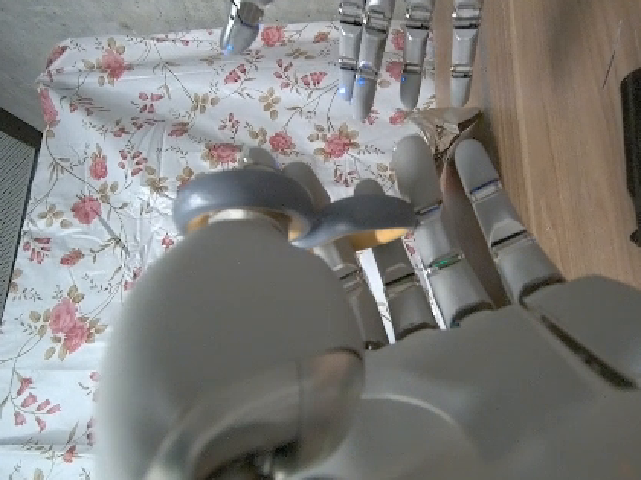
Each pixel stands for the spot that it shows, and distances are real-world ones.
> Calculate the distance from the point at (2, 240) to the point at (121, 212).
108.8 centimeters.
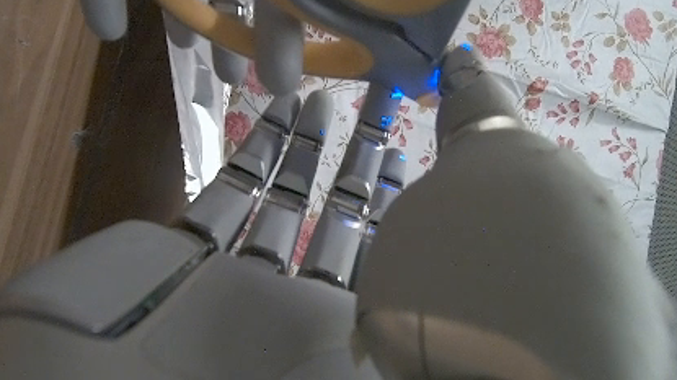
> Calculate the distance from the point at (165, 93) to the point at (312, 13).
39.1 centimeters.
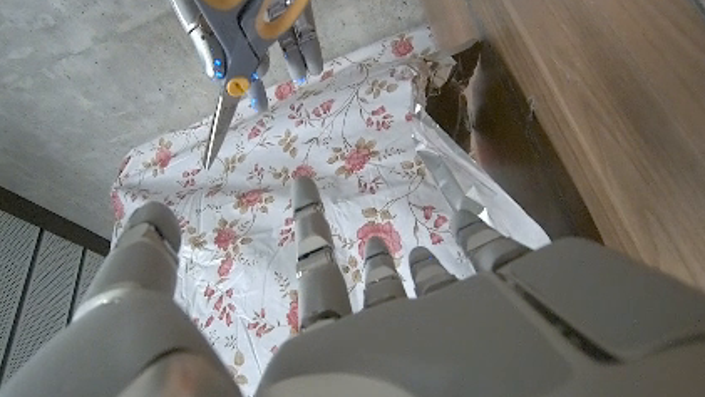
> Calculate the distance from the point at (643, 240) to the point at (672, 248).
2.4 centimeters.
